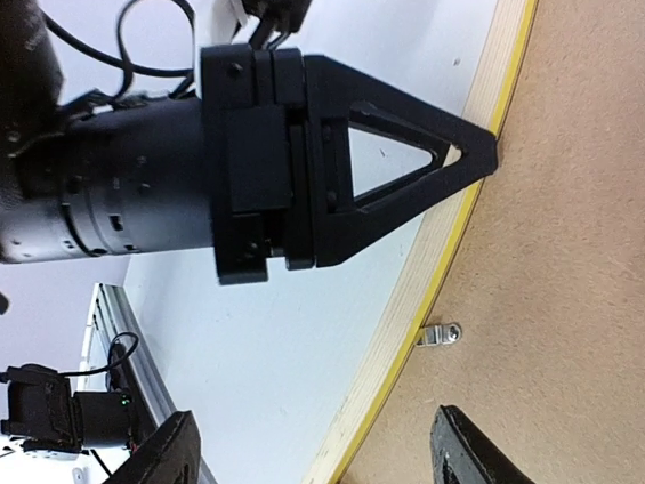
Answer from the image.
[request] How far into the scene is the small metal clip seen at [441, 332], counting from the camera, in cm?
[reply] 16.3 centimetres
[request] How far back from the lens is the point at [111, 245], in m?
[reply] 0.126 metres
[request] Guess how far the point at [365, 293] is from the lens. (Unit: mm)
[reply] 198 millimetres
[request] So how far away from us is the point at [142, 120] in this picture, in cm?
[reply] 11.8 centimetres
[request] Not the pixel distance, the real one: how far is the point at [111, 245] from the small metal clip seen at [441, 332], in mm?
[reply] 137 millimetres
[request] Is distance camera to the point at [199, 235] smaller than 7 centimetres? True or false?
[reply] False
